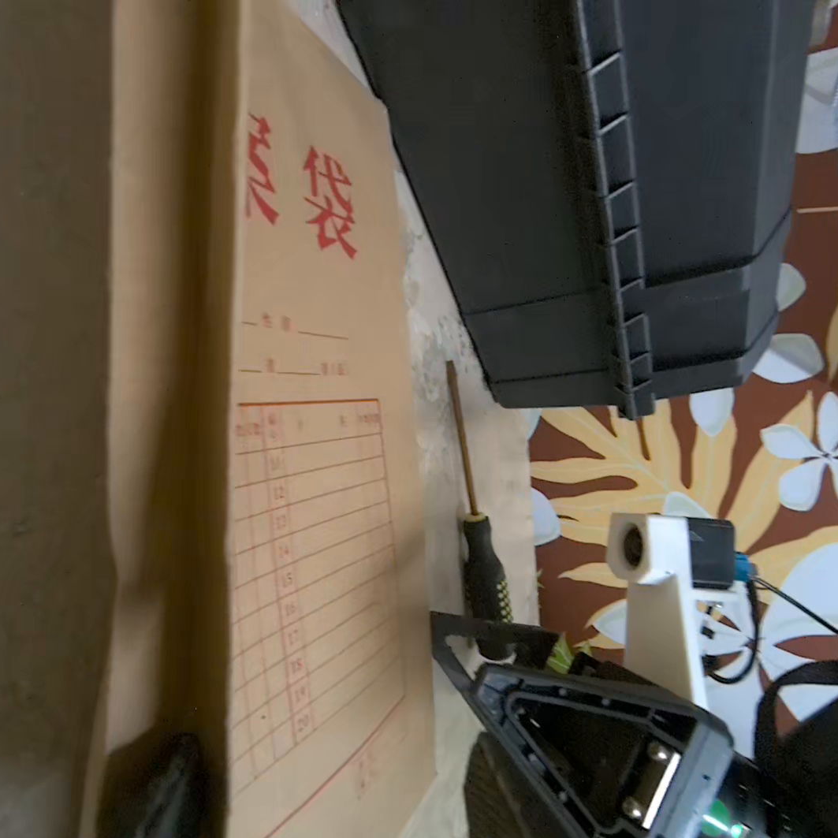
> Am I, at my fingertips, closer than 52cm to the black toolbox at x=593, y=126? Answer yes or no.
Yes
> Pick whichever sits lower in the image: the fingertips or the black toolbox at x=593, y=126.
The fingertips
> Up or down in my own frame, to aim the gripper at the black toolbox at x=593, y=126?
Up
